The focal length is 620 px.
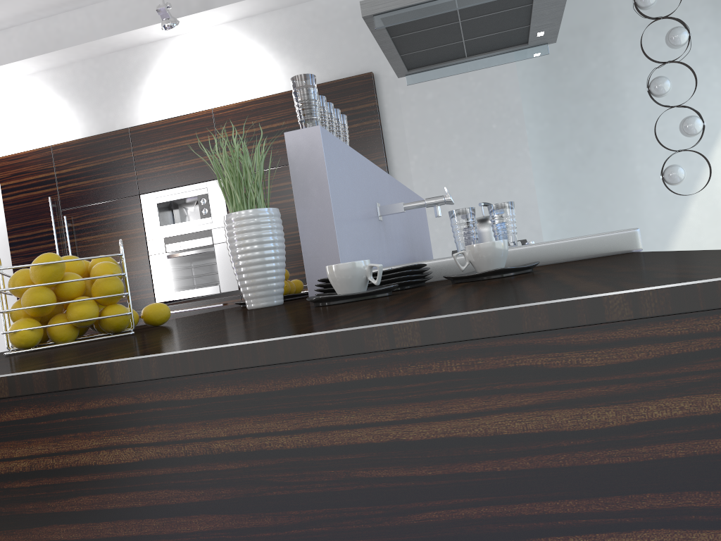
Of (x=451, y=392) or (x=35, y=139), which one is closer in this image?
(x=451, y=392)

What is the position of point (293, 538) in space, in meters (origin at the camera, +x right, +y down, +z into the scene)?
(-0.05, 0.22, 0.51)

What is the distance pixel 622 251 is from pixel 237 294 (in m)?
4.18

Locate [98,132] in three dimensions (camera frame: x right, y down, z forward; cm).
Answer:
(-235, -124, 561)

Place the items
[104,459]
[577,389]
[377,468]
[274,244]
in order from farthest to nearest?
[274,244], [104,459], [377,468], [577,389]

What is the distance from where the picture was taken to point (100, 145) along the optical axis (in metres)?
5.54

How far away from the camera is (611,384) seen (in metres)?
0.45

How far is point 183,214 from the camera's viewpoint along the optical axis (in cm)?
566

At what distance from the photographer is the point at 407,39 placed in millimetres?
3147

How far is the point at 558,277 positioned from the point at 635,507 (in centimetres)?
37

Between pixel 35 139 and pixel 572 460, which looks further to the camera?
pixel 35 139

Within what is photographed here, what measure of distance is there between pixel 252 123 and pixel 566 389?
5041mm

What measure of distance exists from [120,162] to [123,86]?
0.68 m

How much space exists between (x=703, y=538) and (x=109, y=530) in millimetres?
477

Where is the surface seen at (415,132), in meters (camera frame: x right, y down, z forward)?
(0.44, -1.10, 4.97)

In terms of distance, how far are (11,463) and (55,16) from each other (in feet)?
19.0

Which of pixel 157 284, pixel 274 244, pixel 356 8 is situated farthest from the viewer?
pixel 157 284

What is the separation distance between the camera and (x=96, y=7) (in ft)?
17.2

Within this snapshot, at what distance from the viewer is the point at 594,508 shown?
0.46 metres

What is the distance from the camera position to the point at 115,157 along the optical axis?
5.50m

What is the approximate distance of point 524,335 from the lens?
47 cm

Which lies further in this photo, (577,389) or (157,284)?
(157,284)

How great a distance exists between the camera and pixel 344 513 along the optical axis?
0.50 m
